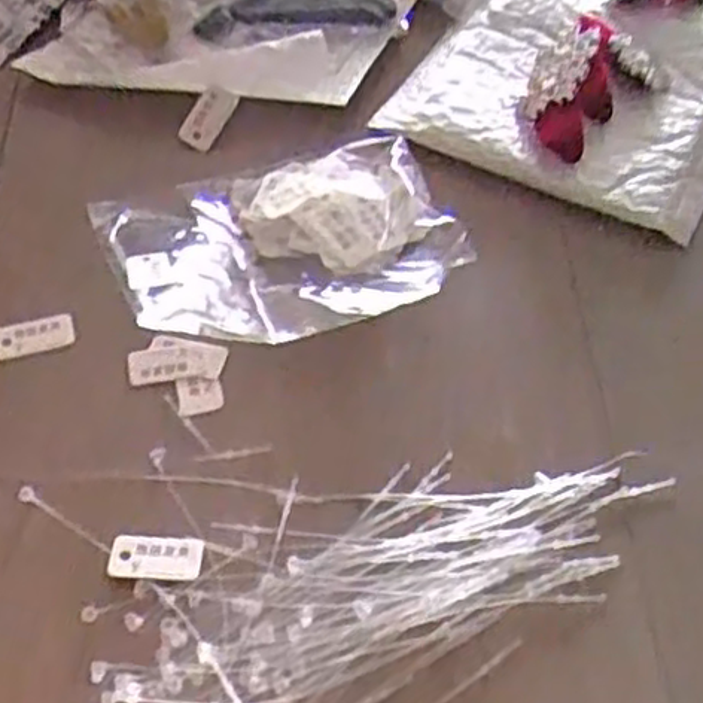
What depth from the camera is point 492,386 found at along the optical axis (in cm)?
30.7

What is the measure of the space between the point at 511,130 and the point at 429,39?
7.0 cm

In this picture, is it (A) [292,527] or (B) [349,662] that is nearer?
(B) [349,662]

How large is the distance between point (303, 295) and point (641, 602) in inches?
5.53

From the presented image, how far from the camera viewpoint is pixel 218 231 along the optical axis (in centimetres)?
34.7

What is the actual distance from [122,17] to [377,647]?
28.5 centimetres

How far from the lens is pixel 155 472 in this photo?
0.966 ft

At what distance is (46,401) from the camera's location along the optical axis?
0.32 meters

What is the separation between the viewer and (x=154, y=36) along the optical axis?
409 millimetres

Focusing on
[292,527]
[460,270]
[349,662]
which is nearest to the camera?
[349,662]

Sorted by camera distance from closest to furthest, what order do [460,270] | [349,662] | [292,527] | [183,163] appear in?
[349,662] < [292,527] < [460,270] < [183,163]

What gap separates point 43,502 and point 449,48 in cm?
24.0

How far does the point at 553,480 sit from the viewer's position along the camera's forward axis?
291mm

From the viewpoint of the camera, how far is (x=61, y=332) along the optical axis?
0.33 m

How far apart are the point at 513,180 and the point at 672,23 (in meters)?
0.12

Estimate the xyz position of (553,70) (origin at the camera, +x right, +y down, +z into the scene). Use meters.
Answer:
(0.078, -0.109, 0.387)

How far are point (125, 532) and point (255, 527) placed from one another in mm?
36

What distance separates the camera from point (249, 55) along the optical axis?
0.39 m

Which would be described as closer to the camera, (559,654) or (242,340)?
(559,654)

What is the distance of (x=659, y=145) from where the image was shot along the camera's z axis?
0.37 m

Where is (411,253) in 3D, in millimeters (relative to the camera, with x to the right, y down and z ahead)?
(20, -33, 336)

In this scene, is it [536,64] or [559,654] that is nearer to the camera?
[559,654]

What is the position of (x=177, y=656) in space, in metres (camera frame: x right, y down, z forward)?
(-0.045, 0.079, 0.261)
